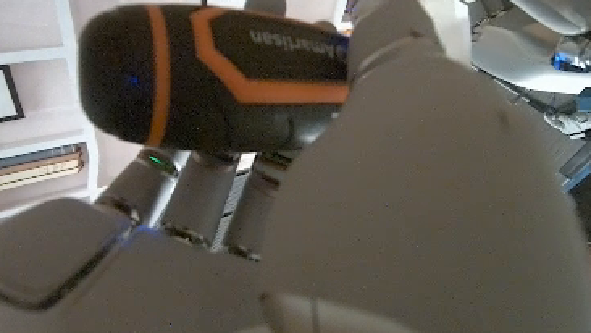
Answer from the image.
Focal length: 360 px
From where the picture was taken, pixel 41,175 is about 59 centimeters away.
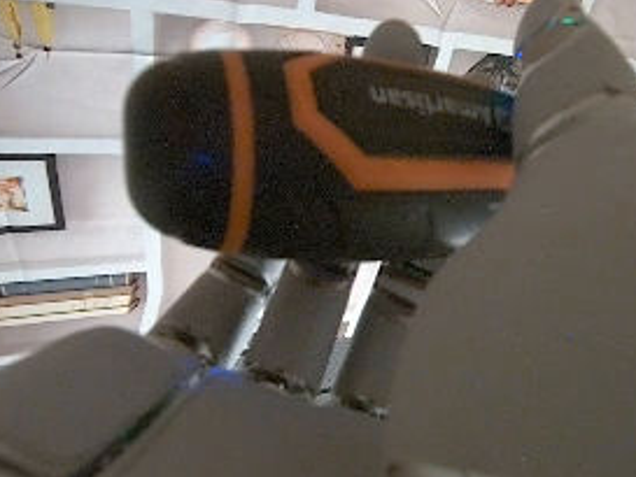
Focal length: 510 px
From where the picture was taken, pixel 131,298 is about 69 centimeters away.
